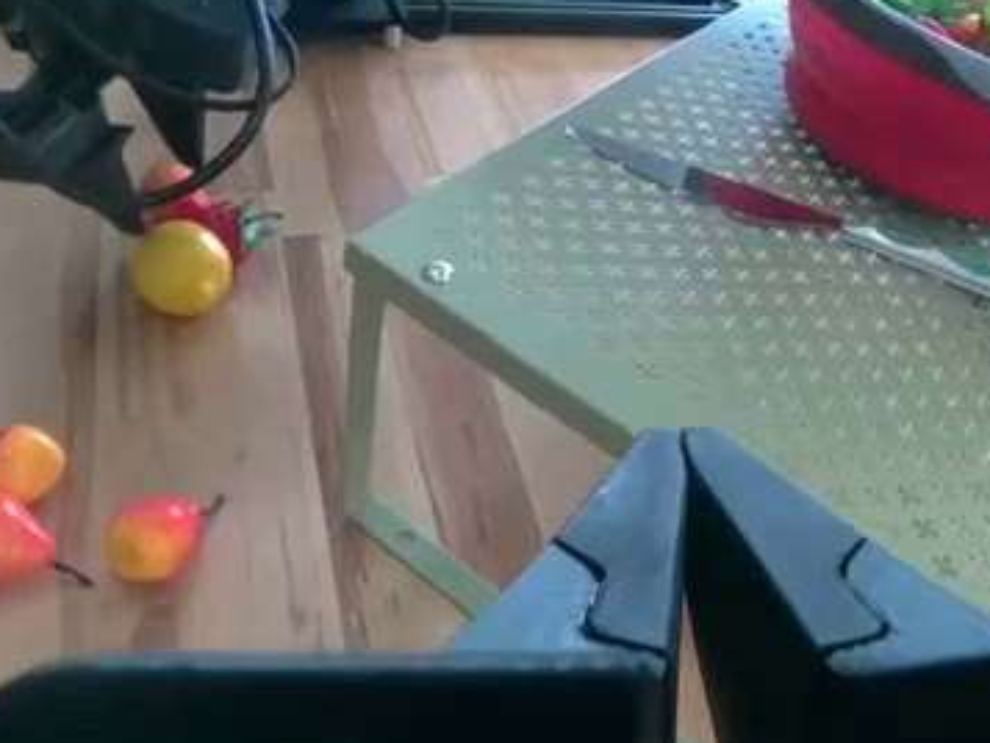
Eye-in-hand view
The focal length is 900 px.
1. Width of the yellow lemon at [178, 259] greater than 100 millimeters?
No
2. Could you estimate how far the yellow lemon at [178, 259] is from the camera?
413 millimeters
